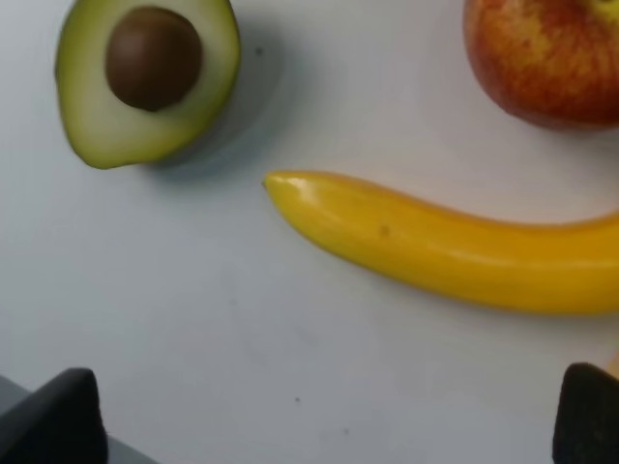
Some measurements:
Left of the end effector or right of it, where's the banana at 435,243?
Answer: right
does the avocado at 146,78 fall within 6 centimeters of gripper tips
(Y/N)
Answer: N
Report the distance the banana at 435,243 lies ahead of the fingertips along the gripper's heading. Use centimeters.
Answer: approx. 10.3 centimeters
